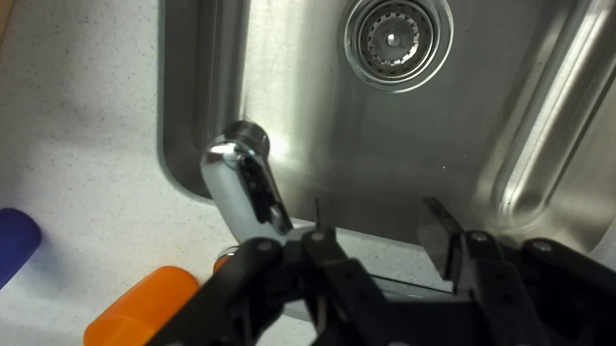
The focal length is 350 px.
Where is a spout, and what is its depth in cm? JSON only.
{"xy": [226, 189], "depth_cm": 13.8}
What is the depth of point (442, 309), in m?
0.093
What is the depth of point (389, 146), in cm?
42.7
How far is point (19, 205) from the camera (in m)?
0.337
